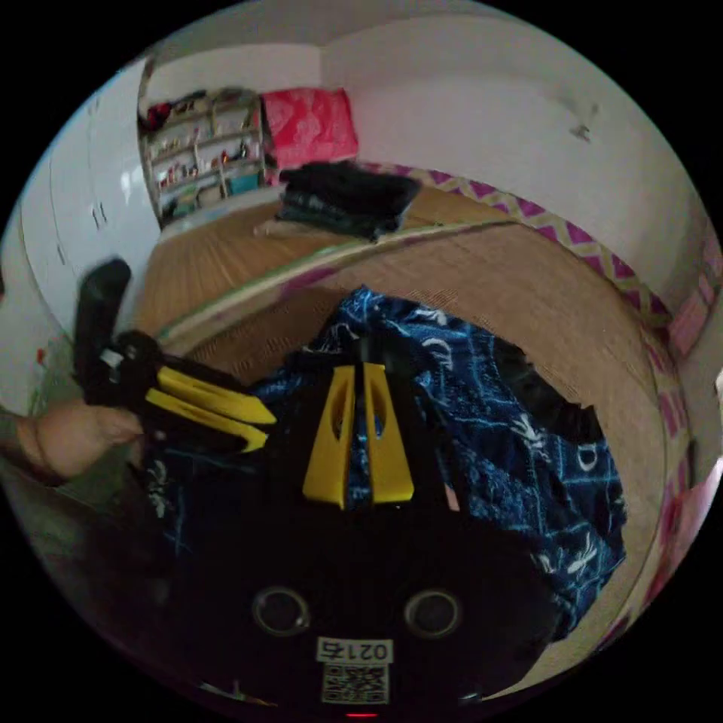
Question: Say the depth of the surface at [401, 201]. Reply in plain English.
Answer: From where the picture was taken, the surface at [401, 201] is about 17.8 inches away.

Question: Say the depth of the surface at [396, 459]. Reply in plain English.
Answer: From where the picture was taken, the surface at [396, 459] is about 2.7 inches away.

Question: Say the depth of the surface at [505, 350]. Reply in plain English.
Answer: From where the picture was taken, the surface at [505, 350] is about 14.2 inches away.

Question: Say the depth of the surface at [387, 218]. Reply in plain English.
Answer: From where the picture was taken, the surface at [387, 218] is about 19.7 inches away.

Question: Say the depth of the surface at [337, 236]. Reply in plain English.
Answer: From where the picture was taken, the surface at [337, 236] is about 24.4 inches away.

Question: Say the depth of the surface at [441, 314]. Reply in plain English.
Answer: From where the picture was taken, the surface at [441, 314] is about 16.4 inches away.

